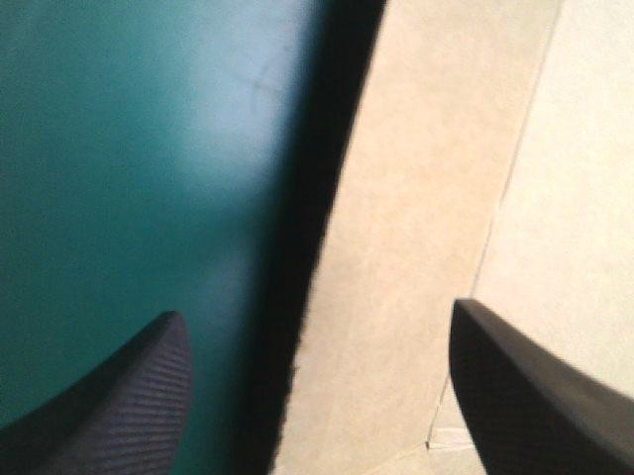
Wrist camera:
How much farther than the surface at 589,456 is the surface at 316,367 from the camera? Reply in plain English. 4.3 inches.
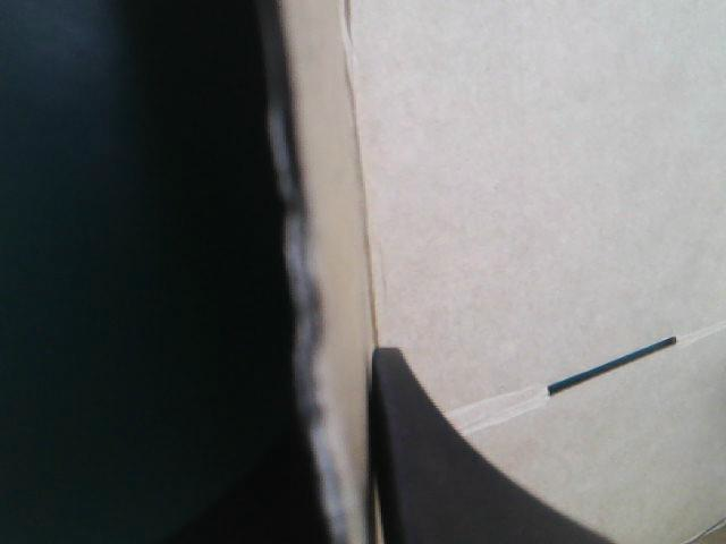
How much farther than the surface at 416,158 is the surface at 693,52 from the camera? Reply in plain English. 1.4 inches.
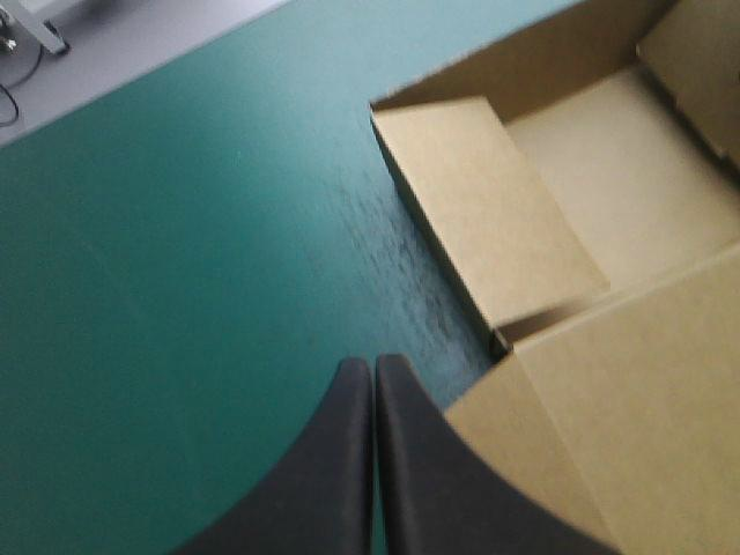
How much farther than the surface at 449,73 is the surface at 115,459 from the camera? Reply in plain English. 3.2 inches.
